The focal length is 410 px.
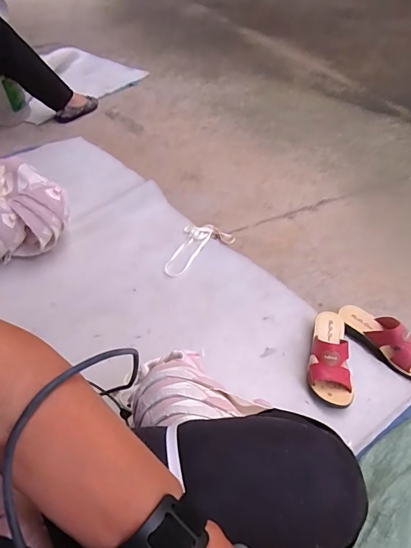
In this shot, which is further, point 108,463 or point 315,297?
point 315,297

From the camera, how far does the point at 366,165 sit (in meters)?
1.509

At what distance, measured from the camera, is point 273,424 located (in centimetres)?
34.0

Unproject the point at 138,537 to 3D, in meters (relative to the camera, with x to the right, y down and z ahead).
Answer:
(-0.037, 0.146, 0.213)

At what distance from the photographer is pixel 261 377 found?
2.818ft

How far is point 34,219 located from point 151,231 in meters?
0.336

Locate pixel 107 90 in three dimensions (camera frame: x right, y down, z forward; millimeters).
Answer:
(-499, -922, 2144)

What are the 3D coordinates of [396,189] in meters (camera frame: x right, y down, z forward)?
(0.635, -0.276, 1.392)

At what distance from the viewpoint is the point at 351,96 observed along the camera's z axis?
197.3 centimetres

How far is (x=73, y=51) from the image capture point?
87.72 inches

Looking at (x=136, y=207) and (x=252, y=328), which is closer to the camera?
(x=252, y=328)

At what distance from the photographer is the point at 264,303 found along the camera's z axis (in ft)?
3.333

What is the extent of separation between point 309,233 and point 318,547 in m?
1.013

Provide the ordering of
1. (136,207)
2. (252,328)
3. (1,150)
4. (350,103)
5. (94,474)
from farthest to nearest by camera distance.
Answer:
1. (350,103)
2. (1,150)
3. (136,207)
4. (252,328)
5. (94,474)

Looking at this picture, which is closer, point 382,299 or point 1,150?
point 382,299

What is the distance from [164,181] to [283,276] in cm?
62.4

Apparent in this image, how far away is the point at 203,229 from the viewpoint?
4.044 feet

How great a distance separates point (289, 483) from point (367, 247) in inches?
37.85

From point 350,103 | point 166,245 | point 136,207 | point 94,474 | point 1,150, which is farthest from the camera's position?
point 350,103

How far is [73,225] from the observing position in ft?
4.010

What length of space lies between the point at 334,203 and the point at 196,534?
1236 mm

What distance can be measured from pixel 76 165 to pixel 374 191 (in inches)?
41.88

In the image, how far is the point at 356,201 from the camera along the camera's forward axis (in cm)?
132.4
